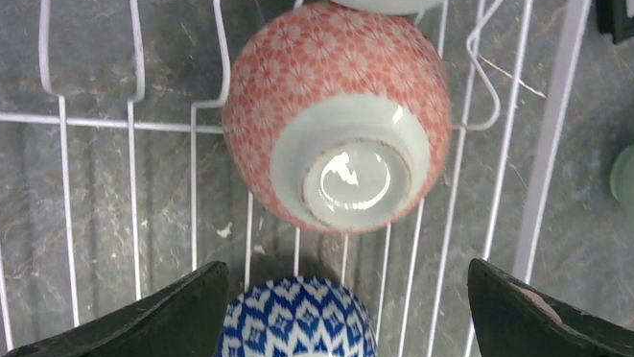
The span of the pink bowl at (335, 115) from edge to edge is 9.9 cm.
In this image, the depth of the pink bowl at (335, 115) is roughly 15.8 cm.
